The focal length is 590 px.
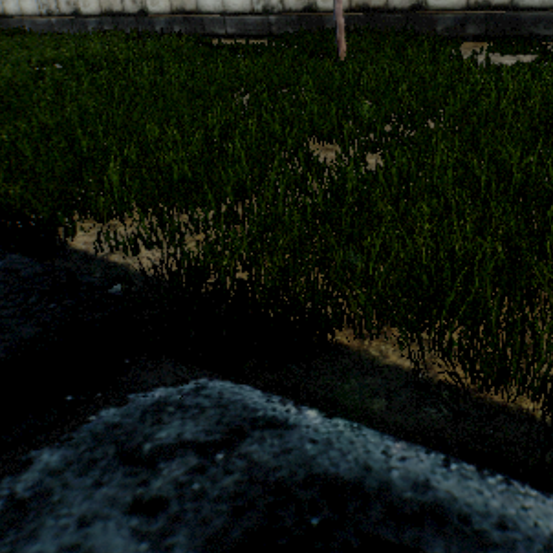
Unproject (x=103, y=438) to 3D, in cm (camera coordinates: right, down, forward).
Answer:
(-86, 80, 339)

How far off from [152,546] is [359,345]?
2.02 meters

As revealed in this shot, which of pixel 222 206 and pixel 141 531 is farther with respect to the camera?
pixel 222 206

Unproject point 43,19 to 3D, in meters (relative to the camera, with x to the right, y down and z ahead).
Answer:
(-9.67, -10.83, 24.55)

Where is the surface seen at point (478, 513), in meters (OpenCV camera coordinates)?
(0.92, 1.04, 2.74)

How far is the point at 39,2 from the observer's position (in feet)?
79.6

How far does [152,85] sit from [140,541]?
10.1 m

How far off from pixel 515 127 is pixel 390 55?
610 cm

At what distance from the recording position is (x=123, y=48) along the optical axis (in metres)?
16.7

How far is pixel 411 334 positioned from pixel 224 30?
1802 cm

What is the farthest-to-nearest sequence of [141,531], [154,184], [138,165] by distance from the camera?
1. [138,165]
2. [154,184]
3. [141,531]

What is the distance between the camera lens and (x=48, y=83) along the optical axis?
1243 centimetres

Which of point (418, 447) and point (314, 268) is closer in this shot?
point (418, 447)

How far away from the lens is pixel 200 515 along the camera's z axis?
9.29 feet

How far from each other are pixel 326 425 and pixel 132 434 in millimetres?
1020

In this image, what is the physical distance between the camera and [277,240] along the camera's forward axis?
209 inches

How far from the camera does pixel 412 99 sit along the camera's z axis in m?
9.18

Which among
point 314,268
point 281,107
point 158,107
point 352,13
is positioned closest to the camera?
point 314,268

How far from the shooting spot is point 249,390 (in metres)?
3.78

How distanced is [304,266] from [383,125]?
408cm

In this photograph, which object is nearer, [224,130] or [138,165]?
[138,165]

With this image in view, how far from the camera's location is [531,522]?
2.67m

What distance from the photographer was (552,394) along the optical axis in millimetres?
3391
